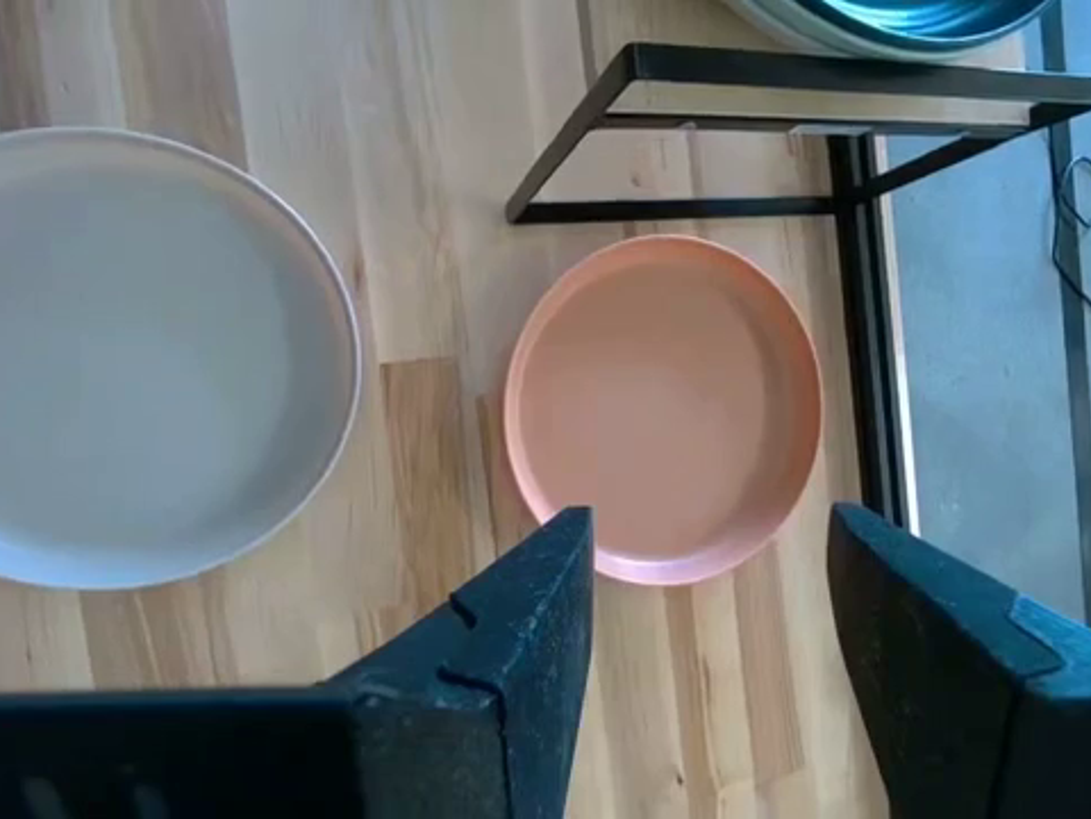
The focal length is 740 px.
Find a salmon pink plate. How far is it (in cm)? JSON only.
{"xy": [662, 399], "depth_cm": 41.4}
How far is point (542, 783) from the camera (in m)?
0.07
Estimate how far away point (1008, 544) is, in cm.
171.3
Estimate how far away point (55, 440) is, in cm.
30.4
